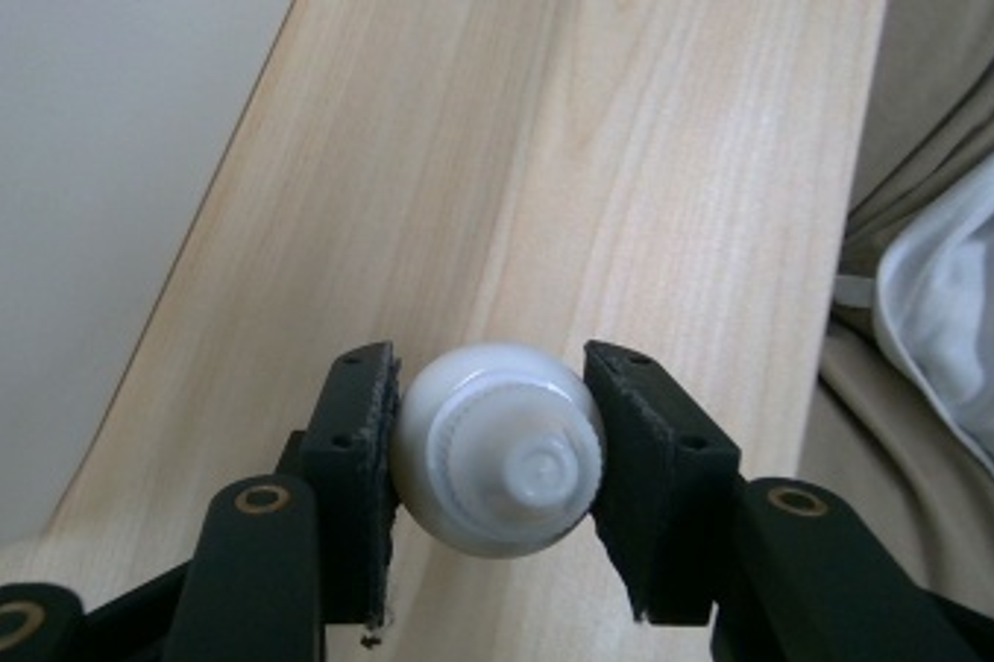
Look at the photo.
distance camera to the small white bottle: 0.080 metres
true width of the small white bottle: 0.029 metres
